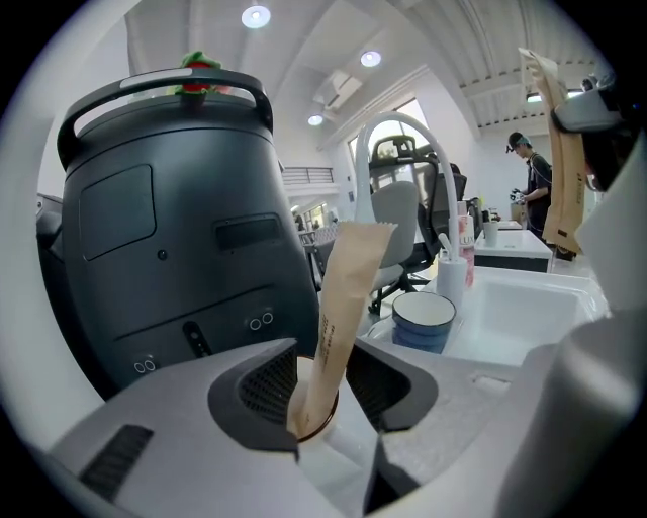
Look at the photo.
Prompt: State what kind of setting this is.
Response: It is a bright indoor workspace with white walls, office chairs and a white sink.

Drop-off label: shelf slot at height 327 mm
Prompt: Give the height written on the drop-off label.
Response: 327 mm

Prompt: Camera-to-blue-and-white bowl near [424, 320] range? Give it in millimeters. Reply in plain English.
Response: I'd say 139 millimetres.

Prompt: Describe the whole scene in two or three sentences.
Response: A wide-angle view shows a grey and black gripper in front of a large dark rounded machine with a handle on top. To the right are a white sink with a curved faucet, a blue cup with a white interior and a white cup holding some items. Behind them are office chairs and a person in dark clothes and a cap, in a bright room with a white ceiling.

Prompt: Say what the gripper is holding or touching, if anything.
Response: A tan paper packet standing in a cup-like container is between the gripper's jaws.

